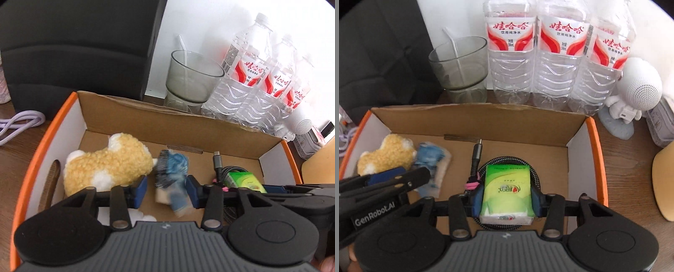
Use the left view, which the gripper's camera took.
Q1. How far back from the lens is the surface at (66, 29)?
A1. 11.0 cm

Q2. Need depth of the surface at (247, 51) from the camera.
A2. 17.9 cm

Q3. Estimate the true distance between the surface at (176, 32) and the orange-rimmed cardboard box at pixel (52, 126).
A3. 22.2 cm

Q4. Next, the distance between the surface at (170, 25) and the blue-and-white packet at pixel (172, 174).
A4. 22.1 cm

